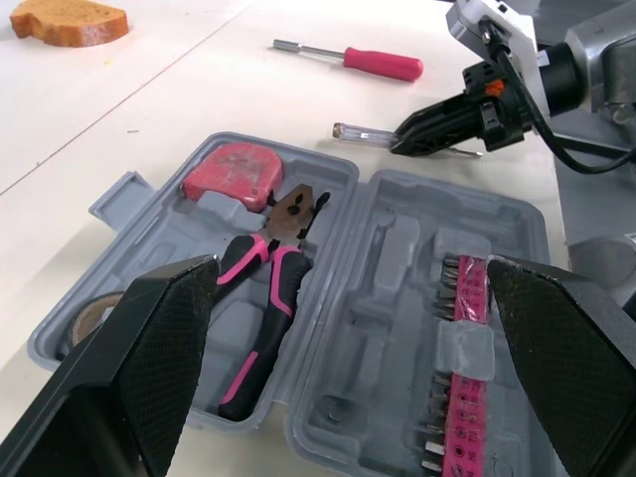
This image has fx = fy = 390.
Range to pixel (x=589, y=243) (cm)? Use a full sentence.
The depth of pixel (x=589, y=243) is 37.7 centimeters.
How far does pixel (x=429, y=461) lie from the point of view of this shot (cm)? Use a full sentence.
The range from the camera to pixel (x=429, y=461) is 16.7 centimeters.
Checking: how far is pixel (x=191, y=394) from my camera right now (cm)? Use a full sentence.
The distance between the lens and pixel (x=191, y=394) is 8.3 centimeters.
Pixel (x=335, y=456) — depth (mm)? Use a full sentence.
The range from the camera to pixel (x=335, y=456) is 158 millimeters.
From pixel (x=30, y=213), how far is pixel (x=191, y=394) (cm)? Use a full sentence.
Going straight from pixel (x=30, y=213) to pixel (x=191, y=394) covers 24.5 centimeters.
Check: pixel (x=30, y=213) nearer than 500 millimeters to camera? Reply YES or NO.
YES
